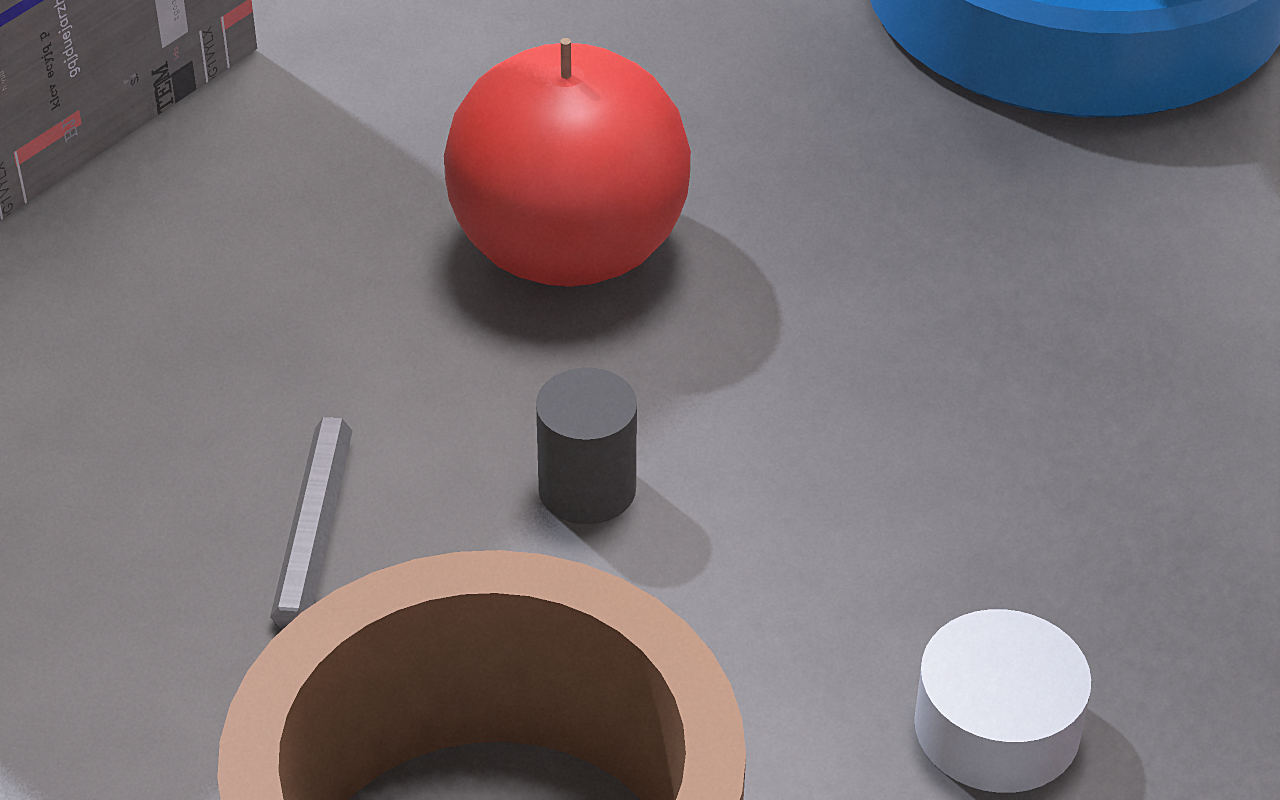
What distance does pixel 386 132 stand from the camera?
27.40 inches

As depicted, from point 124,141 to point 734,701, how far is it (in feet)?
0.896

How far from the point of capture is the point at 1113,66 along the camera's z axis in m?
0.685

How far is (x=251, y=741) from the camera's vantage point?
0.496 metres

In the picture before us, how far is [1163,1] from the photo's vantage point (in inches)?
26.79

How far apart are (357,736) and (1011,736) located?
0.434 ft

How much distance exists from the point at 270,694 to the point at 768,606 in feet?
0.416

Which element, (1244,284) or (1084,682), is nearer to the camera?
(1084,682)

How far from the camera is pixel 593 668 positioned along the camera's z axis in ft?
1.737

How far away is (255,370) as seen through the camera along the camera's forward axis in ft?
2.078

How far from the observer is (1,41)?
2.099 ft

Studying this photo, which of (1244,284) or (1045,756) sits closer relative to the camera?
(1045,756)

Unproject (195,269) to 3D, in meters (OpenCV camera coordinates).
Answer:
(-0.110, -0.032, 0.658)

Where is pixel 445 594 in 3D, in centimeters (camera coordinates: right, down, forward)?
(-3.8, 3.8, 52.2)

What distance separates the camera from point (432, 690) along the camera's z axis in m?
0.540

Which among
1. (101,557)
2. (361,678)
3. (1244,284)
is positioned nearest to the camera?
(361,678)

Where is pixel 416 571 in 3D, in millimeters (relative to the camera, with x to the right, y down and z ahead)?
(-44, 34, 526)

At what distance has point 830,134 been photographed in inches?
27.43

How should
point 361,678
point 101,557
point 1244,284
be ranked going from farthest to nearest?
point 1244,284
point 101,557
point 361,678

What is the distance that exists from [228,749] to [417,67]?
27.0 centimetres

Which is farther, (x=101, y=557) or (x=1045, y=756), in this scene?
(x=101, y=557)

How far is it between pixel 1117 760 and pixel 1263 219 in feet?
0.593

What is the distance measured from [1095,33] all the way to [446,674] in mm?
257
